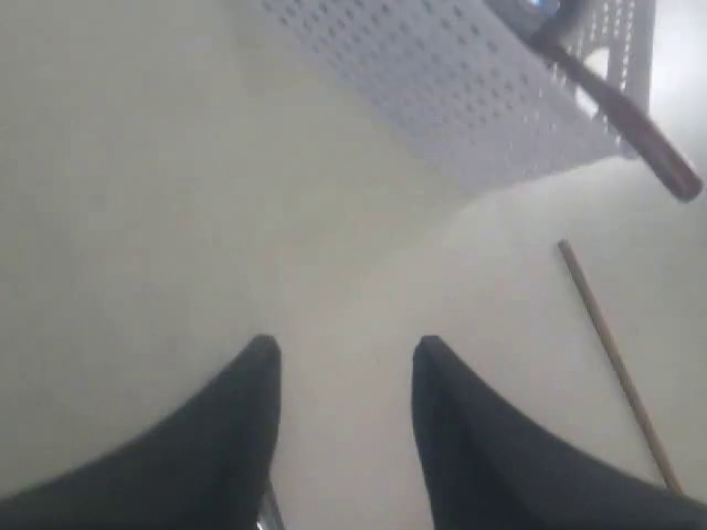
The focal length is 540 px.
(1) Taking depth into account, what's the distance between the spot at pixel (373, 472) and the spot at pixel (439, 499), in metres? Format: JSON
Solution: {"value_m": 0.144}
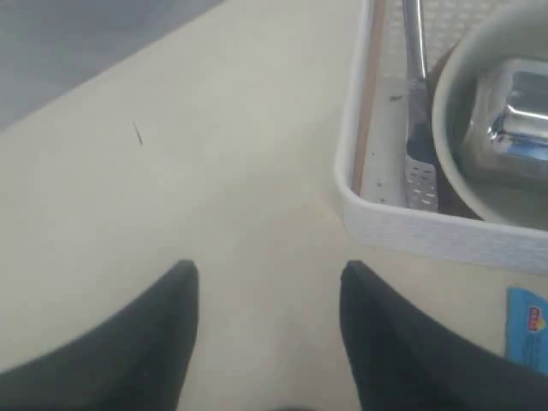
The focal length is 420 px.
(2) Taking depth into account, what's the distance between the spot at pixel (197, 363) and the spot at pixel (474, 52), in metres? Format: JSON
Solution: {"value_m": 0.229}
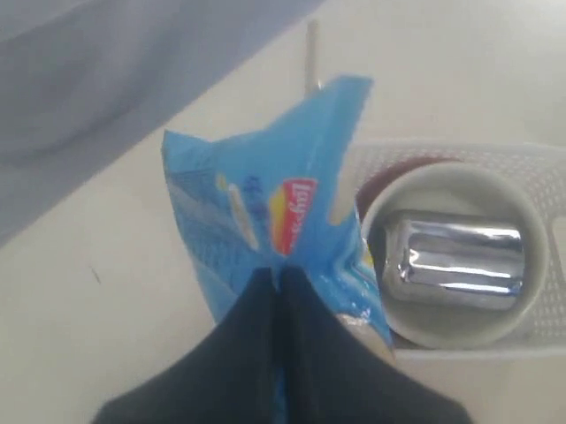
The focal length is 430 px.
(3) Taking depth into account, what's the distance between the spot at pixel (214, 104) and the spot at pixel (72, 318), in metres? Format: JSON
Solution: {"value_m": 0.226}
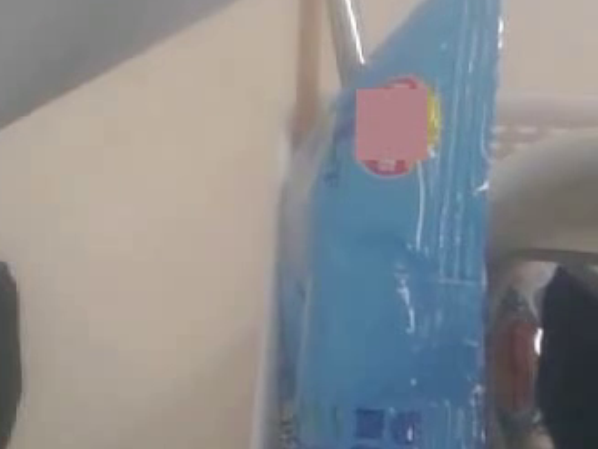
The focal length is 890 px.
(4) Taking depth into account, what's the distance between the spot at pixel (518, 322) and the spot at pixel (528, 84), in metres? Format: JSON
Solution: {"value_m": 0.215}
